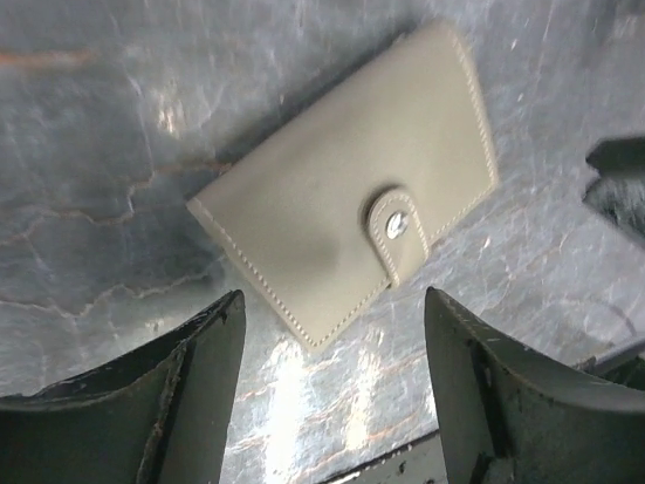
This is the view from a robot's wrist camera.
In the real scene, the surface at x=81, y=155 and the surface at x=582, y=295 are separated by 34.6 cm, point to point.
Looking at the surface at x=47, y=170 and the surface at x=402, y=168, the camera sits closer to the surface at x=47, y=170.
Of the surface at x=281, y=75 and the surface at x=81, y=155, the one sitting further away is the surface at x=281, y=75.
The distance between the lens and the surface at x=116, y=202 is 12.7 cm.
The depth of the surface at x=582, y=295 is 33.9 cm.
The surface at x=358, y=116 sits 14.3 cm from the camera.
